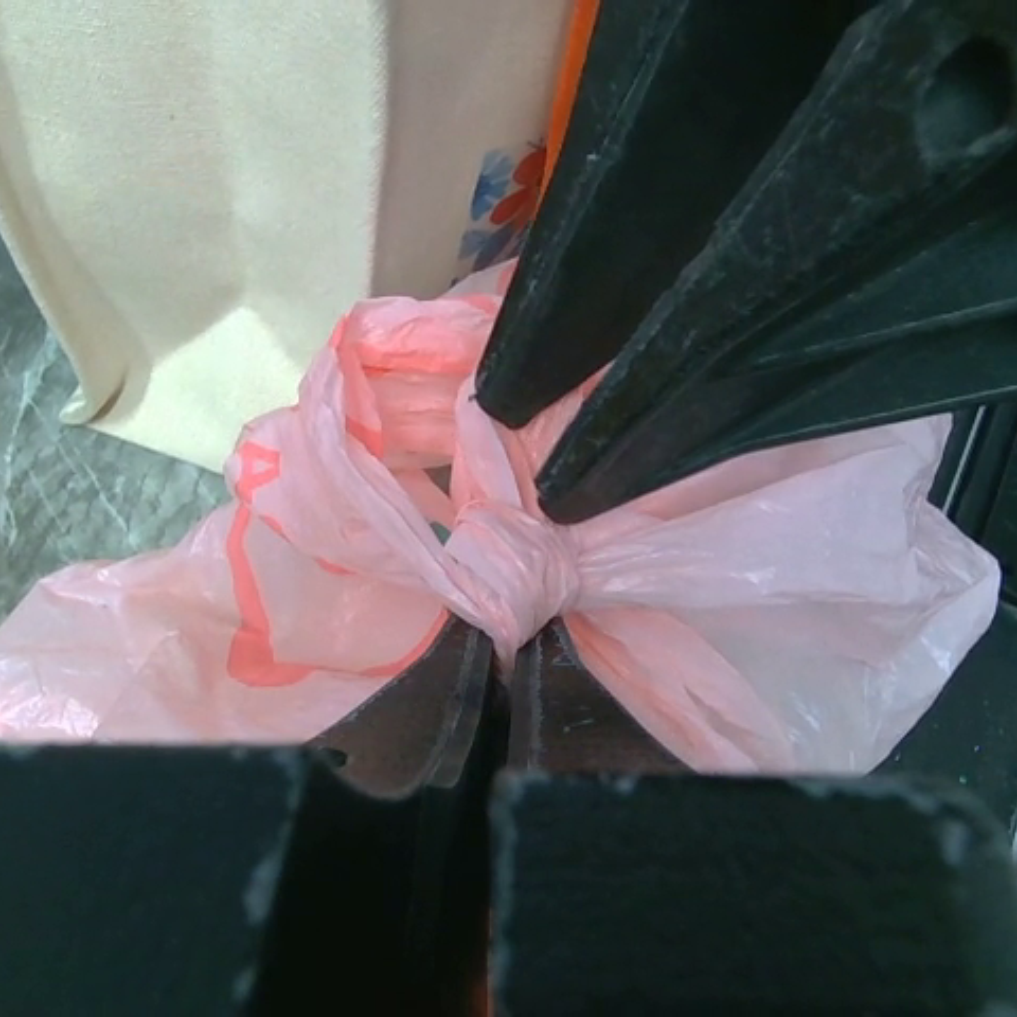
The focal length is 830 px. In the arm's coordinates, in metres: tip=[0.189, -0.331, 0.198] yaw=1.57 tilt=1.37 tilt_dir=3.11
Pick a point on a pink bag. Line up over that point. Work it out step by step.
Pink bag: at (776, 609)
Spot straight below the gripper: (517, 612)
Error right in the picture ≈ 0.048 m
Error up in the picture ≈ 0.003 m
Picture right, in the arm's axes = (cos(yaw), sin(yaw)) = (cos(1.57), sin(1.57)) = (0.001, 1.000)
Picture up, in the arm's axes = (-sin(yaw), cos(yaw)) = (-1.000, 0.001)
Move = error right × picture right + error up × picture up = 0.048 × (0.001, 1.000) + 0.003 × (-1.000, 0.001) = (-0.003, 0.048) m
Goal = tip + move = (0.189, -0.331) + (-0.003, 0.048) = (0.186, -0.283) m
Length of the move = √((-0.003)² + 0.048²) = 0.048 m
Already lined up (within 0.02 m)? 0.048 ≥ 0.02, so no
